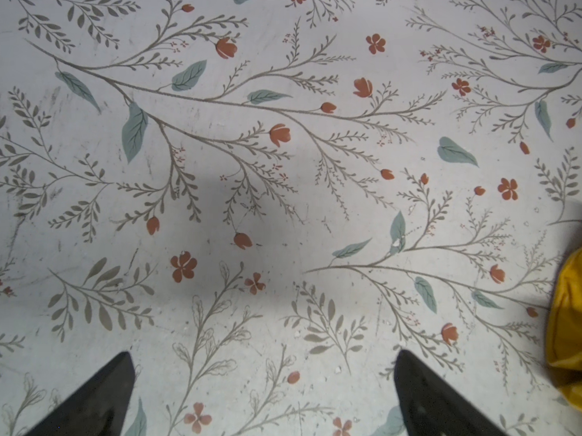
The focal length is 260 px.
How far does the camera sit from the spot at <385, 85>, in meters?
0.209 m.
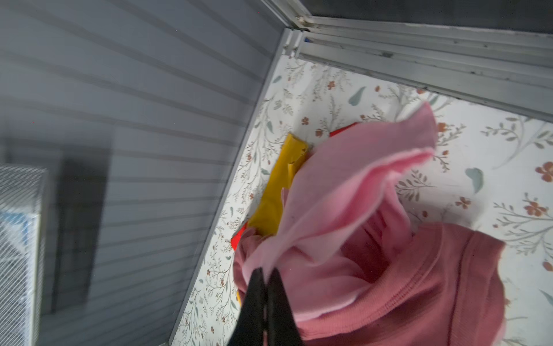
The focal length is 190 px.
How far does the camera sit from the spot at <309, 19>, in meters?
0.430 m.
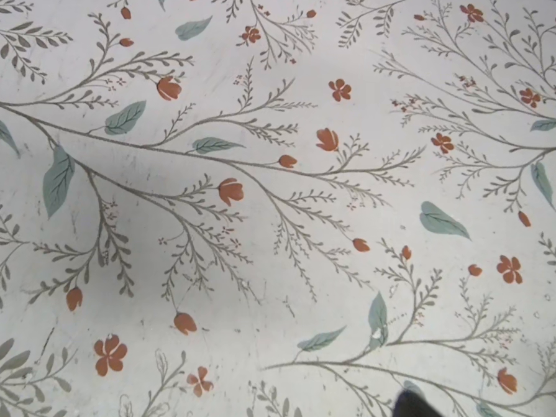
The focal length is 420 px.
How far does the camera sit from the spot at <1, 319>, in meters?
0.181 m.
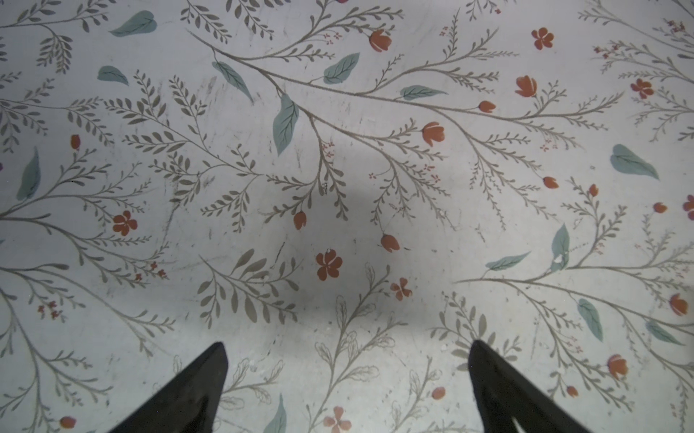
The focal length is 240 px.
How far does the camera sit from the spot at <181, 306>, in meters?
0.143 m.
